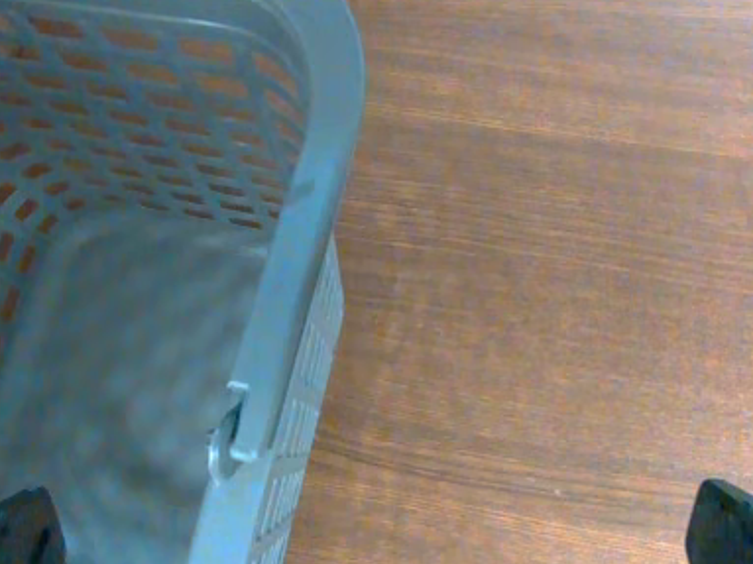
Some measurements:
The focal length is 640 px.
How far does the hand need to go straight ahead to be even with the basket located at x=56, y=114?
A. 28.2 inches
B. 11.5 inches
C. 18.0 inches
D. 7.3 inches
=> B
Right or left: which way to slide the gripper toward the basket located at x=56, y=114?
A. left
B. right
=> A
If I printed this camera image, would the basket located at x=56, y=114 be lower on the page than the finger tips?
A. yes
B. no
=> B
